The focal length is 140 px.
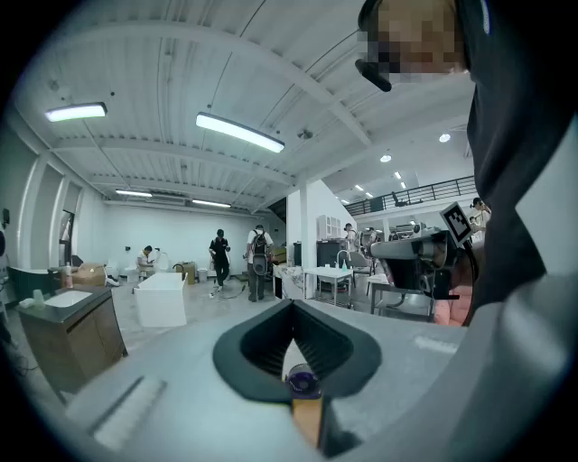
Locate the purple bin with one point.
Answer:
(302, 382)

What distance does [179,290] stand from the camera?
4.836 feet

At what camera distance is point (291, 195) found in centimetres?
354.7

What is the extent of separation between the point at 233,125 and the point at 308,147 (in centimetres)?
125.8

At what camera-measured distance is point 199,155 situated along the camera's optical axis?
74.00 inches

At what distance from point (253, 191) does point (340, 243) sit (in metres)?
2.814

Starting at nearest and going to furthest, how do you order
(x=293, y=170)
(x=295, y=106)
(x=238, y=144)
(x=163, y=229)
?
(x=295, y=106) < (x=238, y=144) < (x=293, y=170) < (x=163, y=229)

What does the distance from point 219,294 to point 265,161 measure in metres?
3.114

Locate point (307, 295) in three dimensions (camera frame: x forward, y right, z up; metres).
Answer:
(2.397, 0.315, -1.188)

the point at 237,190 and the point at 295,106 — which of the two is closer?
the point at 295,106

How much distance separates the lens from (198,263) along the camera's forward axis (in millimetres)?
4051

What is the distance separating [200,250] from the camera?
4.150 m

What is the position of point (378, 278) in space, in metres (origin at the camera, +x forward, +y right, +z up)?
(1.322, 0.980, -0.518)

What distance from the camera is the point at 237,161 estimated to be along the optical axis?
2288 millimetres

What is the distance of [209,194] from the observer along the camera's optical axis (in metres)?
3.362

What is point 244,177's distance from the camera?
3.000 metres

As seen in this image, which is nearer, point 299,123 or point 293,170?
point 299,123

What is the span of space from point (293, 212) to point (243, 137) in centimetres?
228.8
